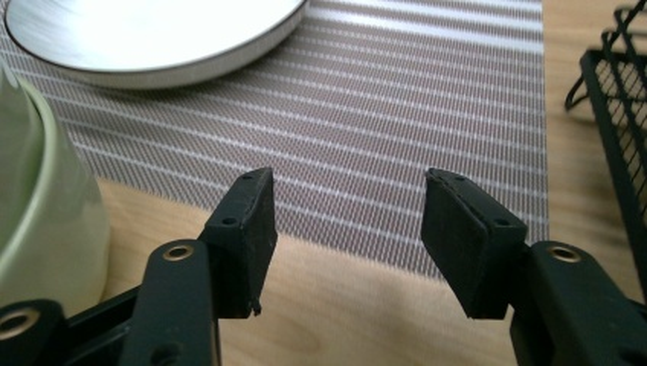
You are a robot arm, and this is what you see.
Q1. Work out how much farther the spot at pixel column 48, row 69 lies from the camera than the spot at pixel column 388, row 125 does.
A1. 1.4 inches

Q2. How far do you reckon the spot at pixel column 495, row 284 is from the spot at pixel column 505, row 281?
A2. 0.1 inches

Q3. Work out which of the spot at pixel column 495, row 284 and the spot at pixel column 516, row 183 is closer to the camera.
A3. the spot at pixel column 495, row 284

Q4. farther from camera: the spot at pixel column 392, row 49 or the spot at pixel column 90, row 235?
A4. the spot at pixel column 392, row 49

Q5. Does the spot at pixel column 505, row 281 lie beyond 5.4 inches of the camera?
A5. nope

